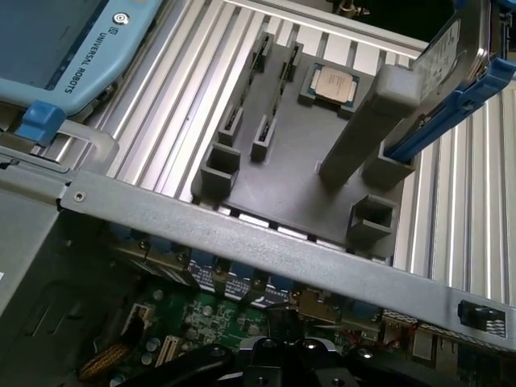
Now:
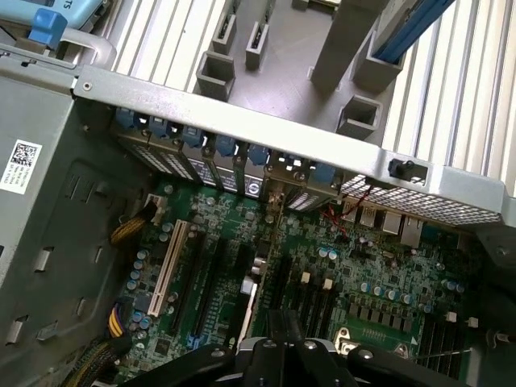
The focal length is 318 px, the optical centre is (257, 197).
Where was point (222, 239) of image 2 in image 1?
hidden
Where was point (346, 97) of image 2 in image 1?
[356, 194]
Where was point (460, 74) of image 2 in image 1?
[466, 174]
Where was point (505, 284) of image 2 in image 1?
out of view
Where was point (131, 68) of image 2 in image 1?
[127, 154]
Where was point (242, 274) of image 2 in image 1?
out of view
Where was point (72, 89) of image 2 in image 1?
[59, 200]
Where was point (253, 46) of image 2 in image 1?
[260, 139]
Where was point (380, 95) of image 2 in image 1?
[390, 192]
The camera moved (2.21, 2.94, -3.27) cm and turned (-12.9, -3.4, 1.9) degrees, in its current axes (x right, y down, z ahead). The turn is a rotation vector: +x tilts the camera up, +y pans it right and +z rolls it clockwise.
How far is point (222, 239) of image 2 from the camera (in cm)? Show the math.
In image 1: hidden, so can't triangulate
Depth: about 29.8 cm
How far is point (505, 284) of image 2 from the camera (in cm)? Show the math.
In image 1: out of view, so can't triangulate
Depth: about 27.1 cm
